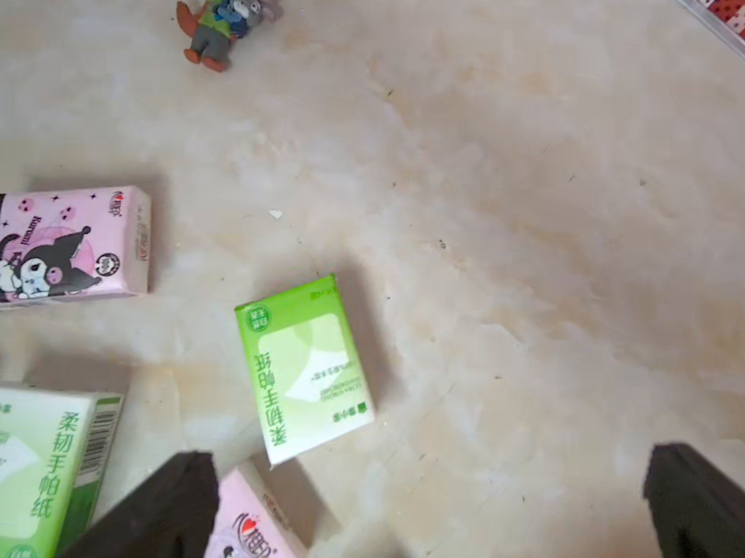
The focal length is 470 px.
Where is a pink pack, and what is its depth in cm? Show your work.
Pixel: (53, 243)
Edges: (53, 192), (60, 297)
Size in pixels = √((60 − 53)² + (297 − 192)²) = 105 px
True size ≈ 5.1 cm
Distance from the camera = focal length × true size ÷ size in pixels = 470 × 5.1 ÷ 105 = 22.8 cm
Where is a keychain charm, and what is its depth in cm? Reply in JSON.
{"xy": [236, 8], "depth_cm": 29.5}
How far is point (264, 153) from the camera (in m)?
0.288
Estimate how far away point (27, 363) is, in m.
0.243
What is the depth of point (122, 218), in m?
0.243
